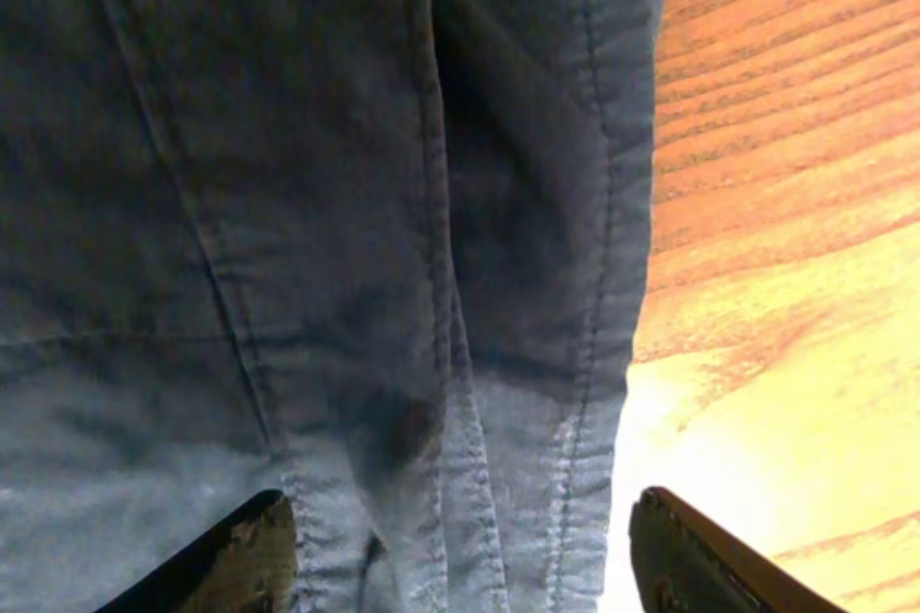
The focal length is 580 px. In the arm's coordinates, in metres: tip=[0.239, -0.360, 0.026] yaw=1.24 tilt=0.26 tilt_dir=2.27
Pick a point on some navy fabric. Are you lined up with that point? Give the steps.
Navy fabric: pixel (271, 207)
Where the gripper would land: (442, 443)
Error right in the image ≈ -0.032 m
Error up in the image ≈ 0.049 m
Image right, in the arm's axes = (cos(yaw), sin(yaw)) = (cos(1.24), sin(1.24)) = (0.325, 0.946)
Image up, in the arm's axes = (-sin(yaw), cos(yaw)) = (-0.946, 0.325)
Move = error right × image right + error up × image up = -0.032 × (0.325, 0.946) + 0.049 × (-0.946, 0.325) = (-0.057, -0.014) m
Target = tip + move = (0.239, -0.360) + (-0.057, -0.014) = (0.182, -0.374) m
Length of the move = √((-0.057)² + (-0.014)²) = 0.059 m
Lined up (within 0.02 m)? 0.059 ≥ 0.02, so no
